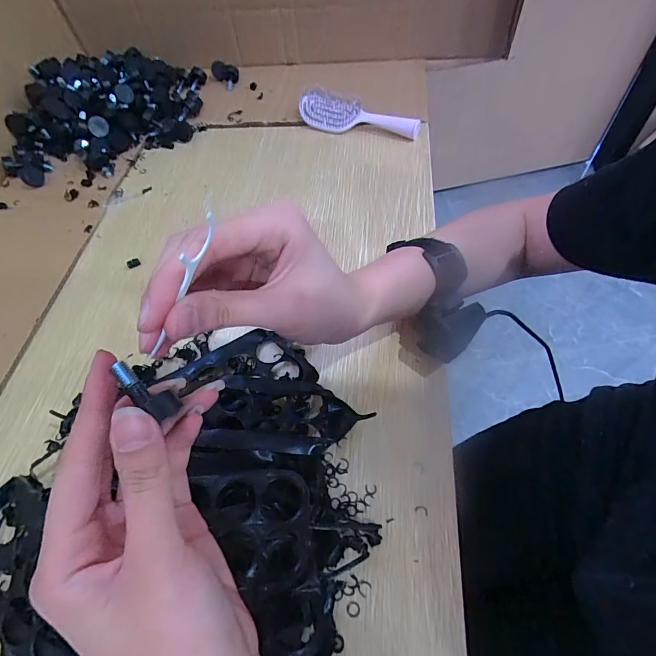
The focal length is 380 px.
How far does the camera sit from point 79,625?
0.14 metres

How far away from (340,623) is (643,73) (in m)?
1.85

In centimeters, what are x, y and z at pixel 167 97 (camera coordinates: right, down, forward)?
(-24.2, -34.9, 58.1)

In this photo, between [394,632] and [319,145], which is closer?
[394,632]

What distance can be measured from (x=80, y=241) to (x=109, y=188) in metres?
0.10

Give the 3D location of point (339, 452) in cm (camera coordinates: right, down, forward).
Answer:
(0.9, 9.5, 29.4)

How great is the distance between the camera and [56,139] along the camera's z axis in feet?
1.80

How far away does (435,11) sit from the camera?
0.52 metres

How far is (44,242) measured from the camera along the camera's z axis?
1.518ft

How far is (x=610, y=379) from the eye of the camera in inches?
43.09

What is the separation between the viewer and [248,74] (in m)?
0.67

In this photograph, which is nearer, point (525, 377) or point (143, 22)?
point (143, 22)

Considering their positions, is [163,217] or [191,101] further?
[191,101]

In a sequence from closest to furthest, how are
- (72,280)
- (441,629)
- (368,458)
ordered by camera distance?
1. (441,629)
2. (368,458)
3. (72,280)

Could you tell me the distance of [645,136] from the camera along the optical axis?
1385 mm

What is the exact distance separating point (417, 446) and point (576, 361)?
1.06 metres

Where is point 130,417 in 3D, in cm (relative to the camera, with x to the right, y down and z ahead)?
(-7.7, 3.5, 15.0)

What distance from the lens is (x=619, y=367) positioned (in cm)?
109.9

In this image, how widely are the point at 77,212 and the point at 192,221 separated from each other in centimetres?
15.2

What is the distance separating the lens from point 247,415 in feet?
0.95

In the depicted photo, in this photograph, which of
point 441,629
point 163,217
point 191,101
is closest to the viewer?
point 441,629

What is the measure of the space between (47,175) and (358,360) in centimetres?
52.1

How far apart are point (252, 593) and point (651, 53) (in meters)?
1.83
